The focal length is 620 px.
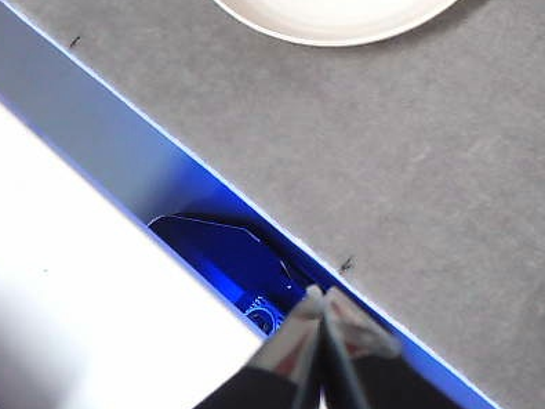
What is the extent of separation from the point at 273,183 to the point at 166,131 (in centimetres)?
7.3

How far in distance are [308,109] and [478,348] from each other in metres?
0.16

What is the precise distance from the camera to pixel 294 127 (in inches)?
13.97

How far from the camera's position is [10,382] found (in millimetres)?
378

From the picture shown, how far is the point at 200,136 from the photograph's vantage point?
36.6 centimetres

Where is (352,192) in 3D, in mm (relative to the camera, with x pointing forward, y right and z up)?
(341, 44, 6)

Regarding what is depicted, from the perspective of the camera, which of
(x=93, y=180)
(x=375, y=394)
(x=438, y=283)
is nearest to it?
(x=375, y=394)

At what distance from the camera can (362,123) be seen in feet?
1.14

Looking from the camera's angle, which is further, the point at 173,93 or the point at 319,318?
the point at 173,93

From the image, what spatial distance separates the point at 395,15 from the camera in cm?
34.3

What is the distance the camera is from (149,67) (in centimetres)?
38.1

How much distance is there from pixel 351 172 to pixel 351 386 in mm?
256

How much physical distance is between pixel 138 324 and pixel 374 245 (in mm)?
142

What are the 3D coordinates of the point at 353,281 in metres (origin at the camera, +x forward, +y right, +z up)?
(0.333, 0.044, -0.041)

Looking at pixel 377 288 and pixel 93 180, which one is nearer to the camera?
pixel 377 288

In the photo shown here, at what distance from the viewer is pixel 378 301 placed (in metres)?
0.33

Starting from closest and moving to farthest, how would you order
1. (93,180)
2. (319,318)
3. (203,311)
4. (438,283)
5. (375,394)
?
(375,394)
(319,318)
(438,283)
(203,311)
(93,180)

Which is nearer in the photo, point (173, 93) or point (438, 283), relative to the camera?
point (438, 283)

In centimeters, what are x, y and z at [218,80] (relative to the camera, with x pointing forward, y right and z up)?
(37.0, -3.2, 7.3)

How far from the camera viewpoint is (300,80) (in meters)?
0.36

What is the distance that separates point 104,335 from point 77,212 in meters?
0.07

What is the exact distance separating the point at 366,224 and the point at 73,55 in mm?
209

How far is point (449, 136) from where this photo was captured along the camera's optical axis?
0.33 m
